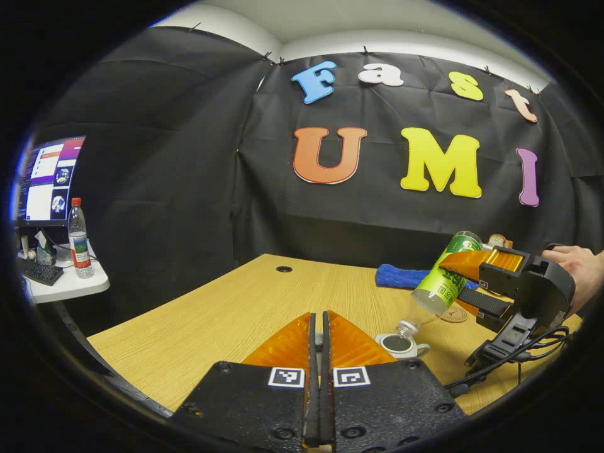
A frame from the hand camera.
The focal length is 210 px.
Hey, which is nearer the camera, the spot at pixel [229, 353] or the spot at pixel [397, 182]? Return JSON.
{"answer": "spot at pixel [229, 353]"}
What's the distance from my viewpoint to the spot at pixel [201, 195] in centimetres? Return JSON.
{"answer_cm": 78.0}
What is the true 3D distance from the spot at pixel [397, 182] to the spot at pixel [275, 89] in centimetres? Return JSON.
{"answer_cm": 86.3}
